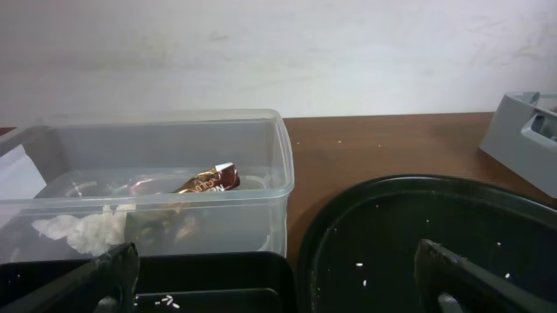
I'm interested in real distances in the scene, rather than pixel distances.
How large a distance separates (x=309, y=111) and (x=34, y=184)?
483mm

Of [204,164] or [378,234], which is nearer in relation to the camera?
[378,234]

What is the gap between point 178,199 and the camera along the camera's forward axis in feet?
0.745

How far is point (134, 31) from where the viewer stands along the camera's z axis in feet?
1.692

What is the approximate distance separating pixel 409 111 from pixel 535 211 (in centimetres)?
34.8

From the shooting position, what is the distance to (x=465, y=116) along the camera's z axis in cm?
64.5

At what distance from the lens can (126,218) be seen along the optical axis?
23.3 centimetres

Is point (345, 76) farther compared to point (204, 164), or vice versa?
point (345, 76)

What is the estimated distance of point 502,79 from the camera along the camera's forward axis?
63.4 cm

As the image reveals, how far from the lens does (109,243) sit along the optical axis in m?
0.250

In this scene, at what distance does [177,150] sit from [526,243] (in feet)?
1.466

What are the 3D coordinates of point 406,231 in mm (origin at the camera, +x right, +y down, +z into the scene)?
(149, 88, 331)

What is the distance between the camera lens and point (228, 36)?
0.536 metres

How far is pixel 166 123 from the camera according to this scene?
38.2 cm

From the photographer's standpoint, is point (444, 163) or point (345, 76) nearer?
point (444, 163)

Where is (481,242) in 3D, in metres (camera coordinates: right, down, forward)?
(0.229, 0.096, 0.317)

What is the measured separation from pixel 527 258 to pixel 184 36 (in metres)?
0.599

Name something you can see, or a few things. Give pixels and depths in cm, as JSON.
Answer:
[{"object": "dark round tray", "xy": [409, 235], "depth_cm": 32.7}]
